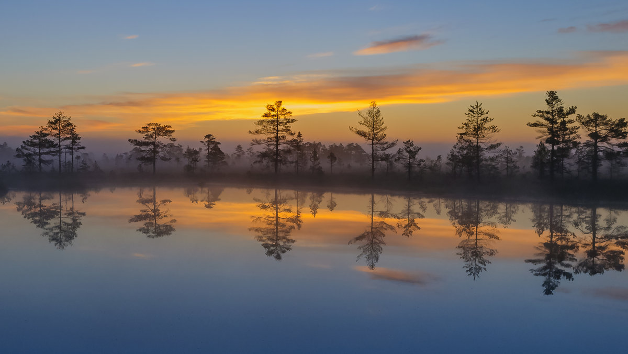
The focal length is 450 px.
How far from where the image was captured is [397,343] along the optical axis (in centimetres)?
772

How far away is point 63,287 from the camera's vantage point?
1077 cm

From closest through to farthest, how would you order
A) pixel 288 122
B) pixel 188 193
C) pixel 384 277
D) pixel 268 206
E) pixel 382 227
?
pixel 384 277 → pixel 382 227 → pixel 268 206 → pixel 188 193 → pixel 288 122

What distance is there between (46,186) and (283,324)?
192 feet

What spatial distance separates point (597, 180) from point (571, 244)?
31.9 metres

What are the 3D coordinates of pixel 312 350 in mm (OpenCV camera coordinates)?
(-22, 2872, 7461)

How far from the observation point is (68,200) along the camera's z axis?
117ft

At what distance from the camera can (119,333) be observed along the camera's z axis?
801 cm

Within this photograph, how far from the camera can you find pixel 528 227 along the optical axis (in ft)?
72.7

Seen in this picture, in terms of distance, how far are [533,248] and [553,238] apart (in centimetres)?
292

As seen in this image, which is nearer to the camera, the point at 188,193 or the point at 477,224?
the point at 477,224

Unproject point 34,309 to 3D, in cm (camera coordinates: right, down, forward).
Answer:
(-572, 272, 920)

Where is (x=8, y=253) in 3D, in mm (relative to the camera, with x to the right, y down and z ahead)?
(-10149, 2526, 14906)

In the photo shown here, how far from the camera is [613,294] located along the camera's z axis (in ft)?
35.4

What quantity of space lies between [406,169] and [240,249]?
2257 inches

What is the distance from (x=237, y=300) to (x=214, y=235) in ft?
29.2

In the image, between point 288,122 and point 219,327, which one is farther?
point 288,122

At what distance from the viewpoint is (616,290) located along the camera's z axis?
11141mm

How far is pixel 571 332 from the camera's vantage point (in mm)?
8297

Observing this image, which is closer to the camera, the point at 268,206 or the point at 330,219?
the point at 330,219

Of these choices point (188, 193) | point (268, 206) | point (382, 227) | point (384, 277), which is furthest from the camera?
point (188, 193)

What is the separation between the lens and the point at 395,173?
6844 cm

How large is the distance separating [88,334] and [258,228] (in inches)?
511
